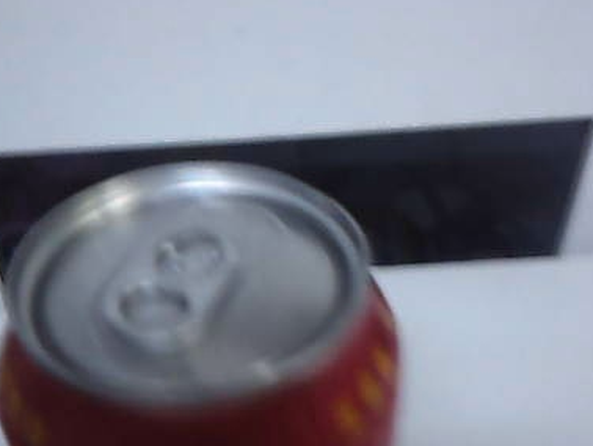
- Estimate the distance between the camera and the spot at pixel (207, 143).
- Approximately 280 millimetres.
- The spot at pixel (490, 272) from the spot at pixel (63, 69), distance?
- Approximately 178 millimetres.
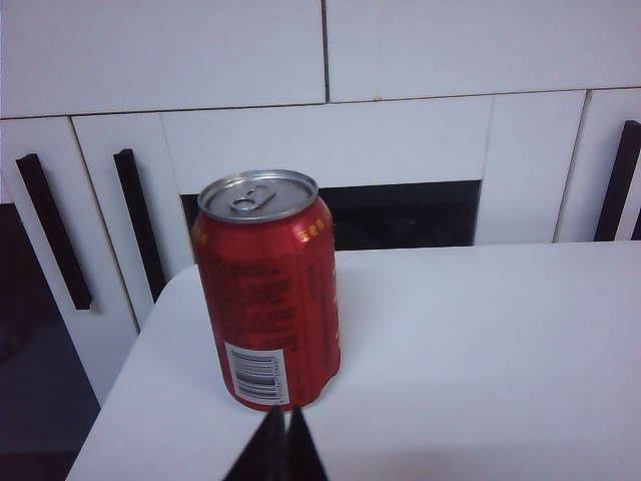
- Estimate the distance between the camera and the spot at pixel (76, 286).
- Approximately 414 millimetres.
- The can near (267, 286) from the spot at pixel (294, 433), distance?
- Approximately 110 millimetres.
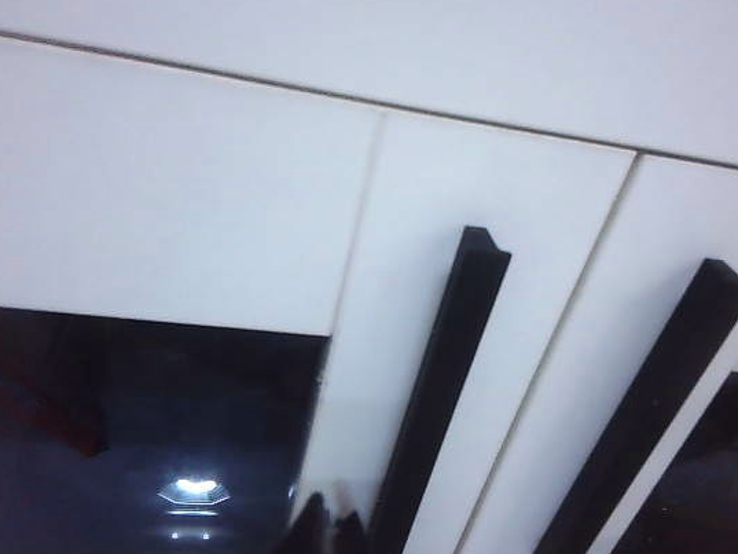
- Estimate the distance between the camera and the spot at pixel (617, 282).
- Approximately 183 millimetres.
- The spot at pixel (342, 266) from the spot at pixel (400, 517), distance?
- Approximately 93 millimetres.
